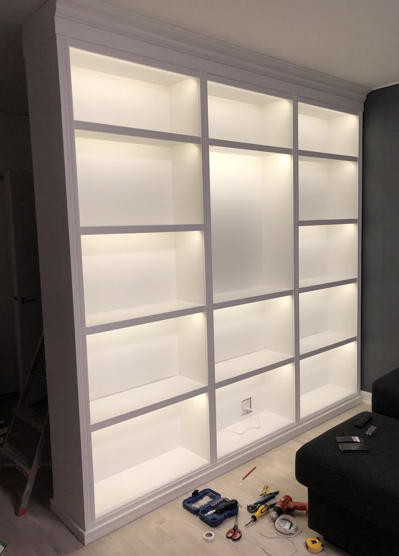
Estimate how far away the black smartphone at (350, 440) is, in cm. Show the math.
Edges: (335, 439), (362, 439)
Actual size parallel to the image plane ≈ 13.4 cm
Size in pixels = 362 - 335 = 27 px
Focal length ≈ 460 px
Distance = focal length * actual size / size in pixels = 460 * 13.4 / 27 = 228.3 cm
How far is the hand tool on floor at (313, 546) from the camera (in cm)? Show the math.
Edges: (304, 545), (323, 545)
Actual size parallel to the image plane ≈ 9.1 cm
Size in pixels = 323 - 304 = 19 px
Distance = focal length * actual size / size in pixels = 460 * 9.1 / 19 = 220.3 cm
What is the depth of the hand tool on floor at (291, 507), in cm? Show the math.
Edges: (270, 514), (307, 505)
Actual size parallel to the image plane ≈ 20.5 cm
Size in pixels = sqrt((307 - 270)^2 + (514 - 505)^2) = 38 px
Distance = focal length * actual size / size in pixels = 460 * 20.5 / 38 = 248.2 cm
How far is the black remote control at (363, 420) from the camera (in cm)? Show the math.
Edges: (354, 426), (371, 413)
Actual size parallel to the image plane ≈ 11.6 cm
Size in pixels = sqrt((371 - 354)^2 + (426 - 413)^2) = 21 px
Distance = focal length * actual size / size in pixels = 460 * 11.6 / 21 = 254.1 cm
